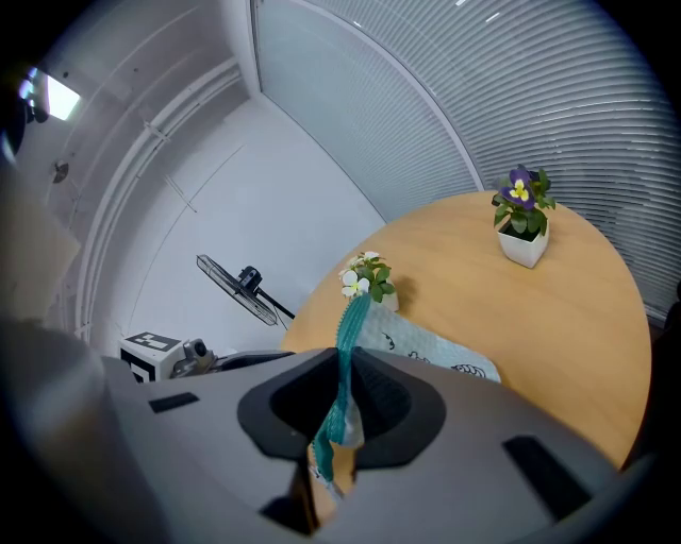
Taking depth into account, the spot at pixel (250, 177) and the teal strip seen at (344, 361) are 1.83 metres apart.
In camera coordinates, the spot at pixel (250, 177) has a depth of 1.36 metres.
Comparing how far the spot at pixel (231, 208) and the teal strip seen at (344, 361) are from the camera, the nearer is the teal strip seen at (344, 361).
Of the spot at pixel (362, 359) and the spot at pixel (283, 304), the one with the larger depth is the spot at pixel (283, 304).
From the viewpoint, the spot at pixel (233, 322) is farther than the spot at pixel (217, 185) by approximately 0.24 metres.
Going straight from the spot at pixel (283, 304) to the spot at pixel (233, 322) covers 0.65 metres.
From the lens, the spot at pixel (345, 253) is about 1.63 metres away.
